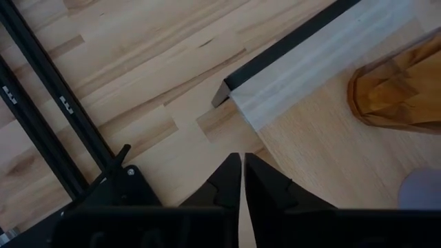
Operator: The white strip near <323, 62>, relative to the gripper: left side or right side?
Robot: right
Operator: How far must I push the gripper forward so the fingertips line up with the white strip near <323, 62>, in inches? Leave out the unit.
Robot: 4.9
